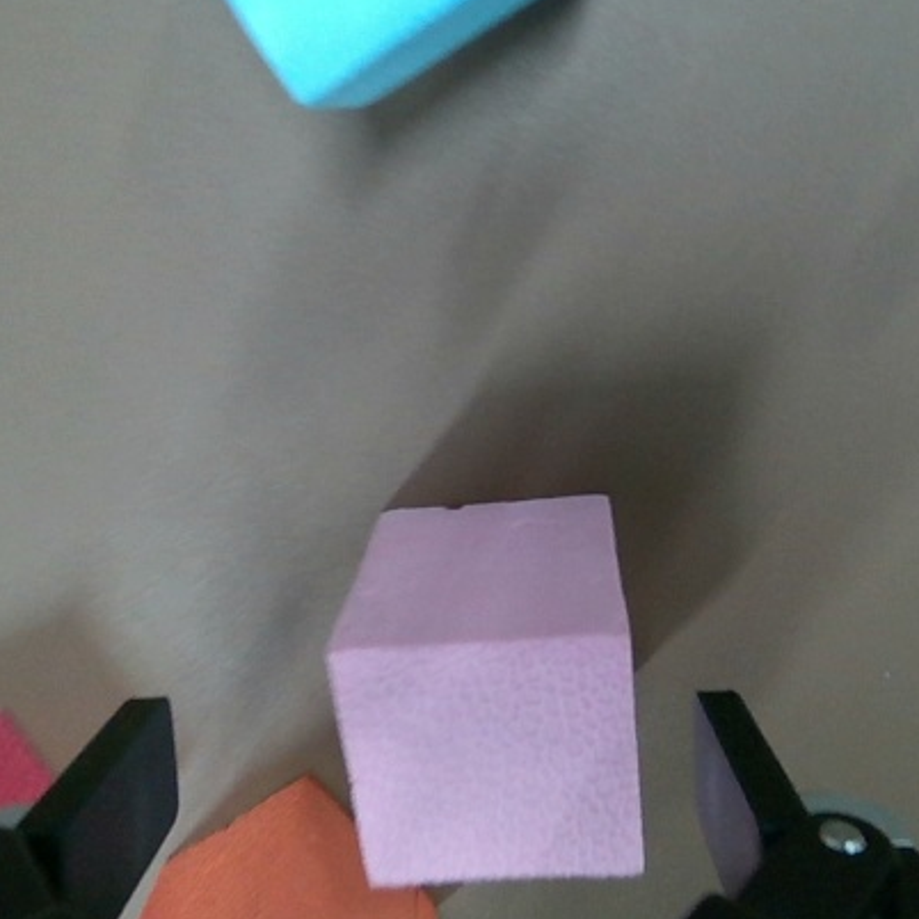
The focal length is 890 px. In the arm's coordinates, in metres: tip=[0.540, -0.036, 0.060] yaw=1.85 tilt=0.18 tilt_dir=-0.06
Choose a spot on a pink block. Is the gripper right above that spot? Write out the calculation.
Pink block: pixel (481, 641)
Where the gripper would land: (443, 666)
Error right in the image ≈ 0.008 m
Error up in the image ≈ 0.005 m
Image right, in the arm's axes = (cos(yaw), sin(yaw)) = (cos(1.85), sin(1.85)) = (-0.276, 0.961)
Image up, in the arm's axes = (-sin(yaw), cos(yaw)) = (-0.961, -0.276)
Move = error right × image right + error up × image up = 0.008 × (-0.276, 0.961) + 0.005 × (-0.961, -0.276) = (-0.007, 0.006) m
Target = tip + move = (0.540, -0.036) + (-0.007, 0.006) = (0.533, -0.030) m
Length of the move = √((-0.007)² + 0.006²) = 0.009 m
Lined up (within 0.02 m)? 0.009 < 0.02, so yes
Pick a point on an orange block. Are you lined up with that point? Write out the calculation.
Orange block: pixel (284, 869)
Where the gripper would land: (443, 666)
Error right in the image ≈ -0.047 m
Error up in the image ≈ -0.083 m
Image right, in the arm's axes = (cos(yaw), sin(yaw)) = (cos(1.85), sin(1.85)) = (-0.276, 0.961)
Image up, in the arm's axes = (-sin(yaw), cos(yaw)) = (-0.961, -0.276)
Move = error right × image right + error up × image up = -0.047 × (-0.276, 0.961) + (-0.083) × (-0.961, -0.276) = (0.093, -0.022) m
Target = tip + move = (0.540, -0.036) + (0.093, -0.022) = (0.633, -0.058) m
Length of the move = √(0.093² + (-0.022)²) = 0.096 m
Lined up (within 0.02 m)? 0.096 ≥ 0.02, so no
